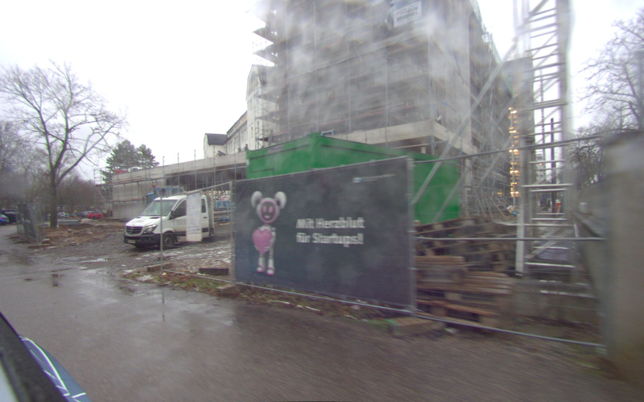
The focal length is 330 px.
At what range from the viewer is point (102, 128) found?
20860 millimetres

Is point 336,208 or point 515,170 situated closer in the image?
point 336,208

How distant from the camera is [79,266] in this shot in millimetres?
9977

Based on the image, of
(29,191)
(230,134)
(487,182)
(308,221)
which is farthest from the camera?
(230,134)

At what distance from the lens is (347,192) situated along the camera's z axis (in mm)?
4509

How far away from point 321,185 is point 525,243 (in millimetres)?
4451

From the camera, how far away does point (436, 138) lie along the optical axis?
19.4m

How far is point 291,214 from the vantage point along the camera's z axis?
17.1ft

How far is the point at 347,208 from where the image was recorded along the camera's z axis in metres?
4.56

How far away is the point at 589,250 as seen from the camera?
6.69m

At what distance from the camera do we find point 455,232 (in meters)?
5.64

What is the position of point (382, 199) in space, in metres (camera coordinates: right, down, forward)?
(0.82, 0.00, 4.20)

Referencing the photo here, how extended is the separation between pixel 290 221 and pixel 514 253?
366 cm

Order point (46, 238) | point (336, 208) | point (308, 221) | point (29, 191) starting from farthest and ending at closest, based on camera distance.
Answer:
point (29, 191), point (46, 238), point (308, 221), point (336, 208)

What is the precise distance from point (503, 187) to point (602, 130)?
42.3 metres

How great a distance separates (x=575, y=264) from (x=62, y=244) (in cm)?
1997

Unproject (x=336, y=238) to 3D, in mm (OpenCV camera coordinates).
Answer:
(275, 518, 4592)

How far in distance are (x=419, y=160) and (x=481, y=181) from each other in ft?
5.20

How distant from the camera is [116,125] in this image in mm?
23979

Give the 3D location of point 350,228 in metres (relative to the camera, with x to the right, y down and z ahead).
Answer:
(0.45, 0.38, 4.46)

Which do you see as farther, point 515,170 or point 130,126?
point 515,170

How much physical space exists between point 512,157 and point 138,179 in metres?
62.7

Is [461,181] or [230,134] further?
[230,134]
